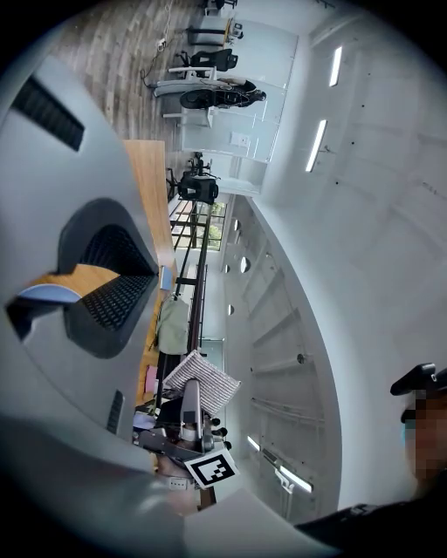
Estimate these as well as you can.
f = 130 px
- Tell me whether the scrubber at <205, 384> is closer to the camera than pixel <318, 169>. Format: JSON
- {"value": true}
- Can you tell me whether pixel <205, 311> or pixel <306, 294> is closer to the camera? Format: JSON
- {"value": "pixel <306, 294>"}
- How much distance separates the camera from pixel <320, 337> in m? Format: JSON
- {"value_m": 1.07}
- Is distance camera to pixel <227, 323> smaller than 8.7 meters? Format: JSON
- {"value": true}
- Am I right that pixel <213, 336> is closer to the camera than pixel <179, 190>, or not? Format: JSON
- {"value": false}
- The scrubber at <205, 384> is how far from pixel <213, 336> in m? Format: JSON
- {"value_m": 5.65}
